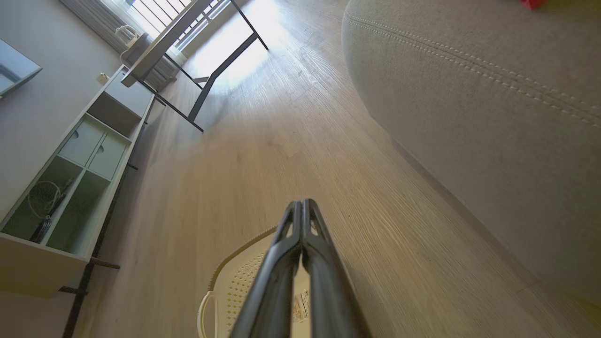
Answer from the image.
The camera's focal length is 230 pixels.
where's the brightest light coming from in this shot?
The brightest light comes from the window at the top of the image.
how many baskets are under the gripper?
There is one basket under the gripper.
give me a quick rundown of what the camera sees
It's a tilted view of a room with a wood-look floor, with a grey upholstered piece with stitching on the right and a low cabinet with open shelves on the left. A table with dark metal legs stands near a bright window at the top. The gripper points in from the bottom, over a cream perforated basket.
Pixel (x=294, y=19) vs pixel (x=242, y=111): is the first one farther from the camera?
yep
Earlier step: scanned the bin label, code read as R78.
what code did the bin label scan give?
The bin label scan gave R78.
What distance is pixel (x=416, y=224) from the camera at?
0.46 m
